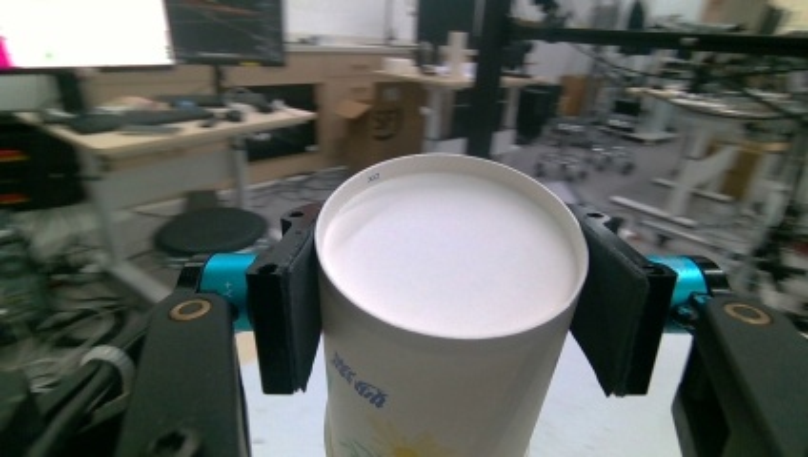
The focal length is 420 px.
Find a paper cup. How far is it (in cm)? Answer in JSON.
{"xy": [452, 256], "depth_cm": 8.5}
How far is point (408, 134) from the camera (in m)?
2.837
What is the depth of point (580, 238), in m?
0.085
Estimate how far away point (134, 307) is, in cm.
146.1
